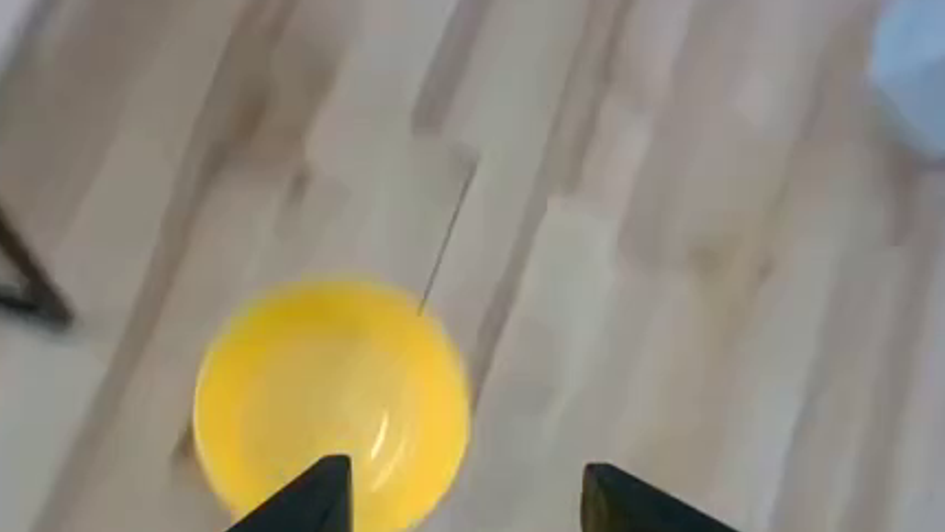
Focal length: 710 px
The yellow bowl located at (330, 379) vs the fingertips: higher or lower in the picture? higher
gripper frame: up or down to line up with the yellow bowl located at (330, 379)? down
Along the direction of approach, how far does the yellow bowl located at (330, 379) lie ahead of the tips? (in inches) 9.3
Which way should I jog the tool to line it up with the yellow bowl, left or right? left
